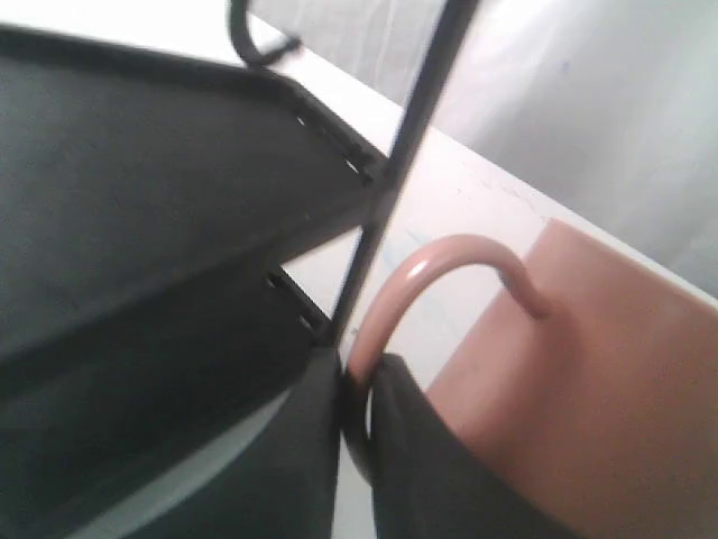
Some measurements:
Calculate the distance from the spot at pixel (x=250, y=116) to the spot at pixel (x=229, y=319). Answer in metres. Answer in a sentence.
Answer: The real-world distance between the spot at pixel (x=250, y=116) and the spot at pixel (x=229, y=319) is approximately 0.153 m.
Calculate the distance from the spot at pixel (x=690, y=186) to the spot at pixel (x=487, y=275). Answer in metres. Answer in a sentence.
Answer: The real-world distance between the spot at pixel (x=690, y=186) and the spot at pixel (x=487, y=275) is approximately 0.269 m.
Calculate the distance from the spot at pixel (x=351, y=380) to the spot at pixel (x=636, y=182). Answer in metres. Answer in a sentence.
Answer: The real-world distance between the spot at pixel (x=351, y=380) and the spot at pixel (x=636, y=182) is approximately 0.609 m.
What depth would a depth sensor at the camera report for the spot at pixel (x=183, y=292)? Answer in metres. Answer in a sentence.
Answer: The z-distance from the camera to the spot at pixel (x=183, y=292) is 0.207 m.
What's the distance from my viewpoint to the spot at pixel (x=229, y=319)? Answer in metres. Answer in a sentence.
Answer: Relative to the camera, the spot at pixel (x=229, y=319) sits at a depth of 0.387 m.
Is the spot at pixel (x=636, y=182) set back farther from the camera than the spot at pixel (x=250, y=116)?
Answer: yes
